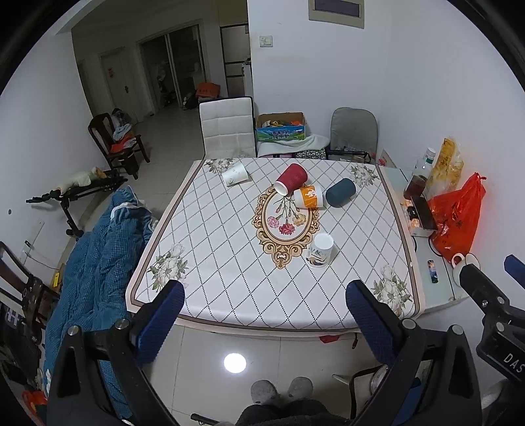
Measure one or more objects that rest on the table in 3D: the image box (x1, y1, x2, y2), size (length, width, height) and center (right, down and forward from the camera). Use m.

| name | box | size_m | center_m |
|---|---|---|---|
| white paper cup | [293, 184, 324, 209] | [0.094, 0.052, 0.078] | [0.151, -0.043, 0.659] |

